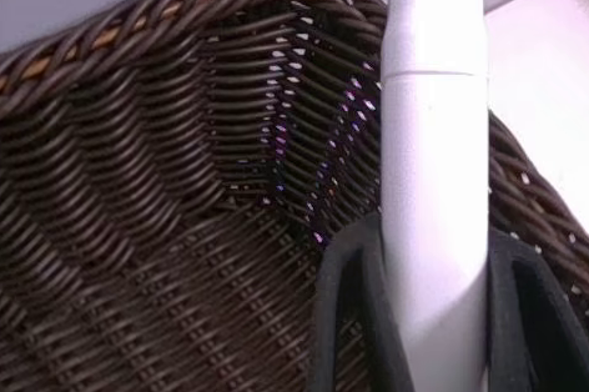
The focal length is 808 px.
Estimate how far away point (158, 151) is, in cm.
27.3
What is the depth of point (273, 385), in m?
0.296
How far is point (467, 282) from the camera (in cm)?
15.6
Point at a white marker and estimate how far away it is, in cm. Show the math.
Pixel: (434, 109)
Edge pixels: (382, 231), (487, 231)
Size in the image = 487 − 382 = 105 px
Real size ≈ 2.0 cm
Distance from the camera = focal length × real size / size in the image = 808 × 2.0 / 105 = 15.4 cm
